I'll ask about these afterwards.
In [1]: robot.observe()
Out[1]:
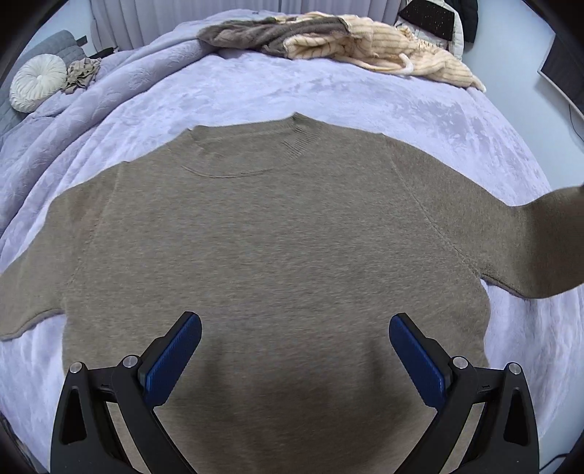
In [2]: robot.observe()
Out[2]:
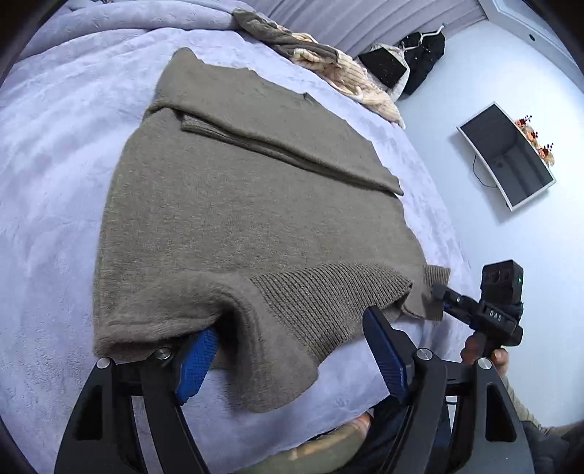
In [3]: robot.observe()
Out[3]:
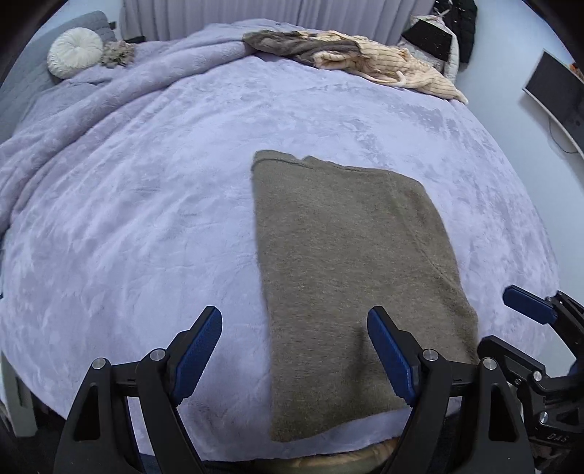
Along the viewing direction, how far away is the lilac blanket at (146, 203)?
It's about 233 millimeters away.
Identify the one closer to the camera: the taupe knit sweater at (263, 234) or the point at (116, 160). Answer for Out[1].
That would be the taupe knit sweater at (263, 234).
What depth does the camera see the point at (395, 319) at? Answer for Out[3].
That's 152 millimeters.
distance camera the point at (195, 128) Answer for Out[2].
Depth: 176 millimeters.
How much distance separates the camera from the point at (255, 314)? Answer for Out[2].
Its depth is about 109 millimeters.
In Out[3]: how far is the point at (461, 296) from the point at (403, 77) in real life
Roughly 692 millimeters in a straight line.
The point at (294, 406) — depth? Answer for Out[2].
The point at (294, 406) sits about 134 millimeters away.
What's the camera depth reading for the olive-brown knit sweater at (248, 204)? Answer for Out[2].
Close to 181 millimeters.
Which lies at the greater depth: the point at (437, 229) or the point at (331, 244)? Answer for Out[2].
the point at (437, 229)
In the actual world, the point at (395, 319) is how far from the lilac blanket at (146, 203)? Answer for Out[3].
293 millimeters
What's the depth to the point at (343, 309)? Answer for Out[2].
Approximately 153 millimeters.
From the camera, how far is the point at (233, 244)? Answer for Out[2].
The depth is 154 millimeters.
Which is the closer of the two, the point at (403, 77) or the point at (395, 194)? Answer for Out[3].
The point at (395, 194) is closer.
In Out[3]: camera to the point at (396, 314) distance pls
154 millimeters or so.
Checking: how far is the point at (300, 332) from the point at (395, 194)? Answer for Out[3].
Around 187 millimeters.
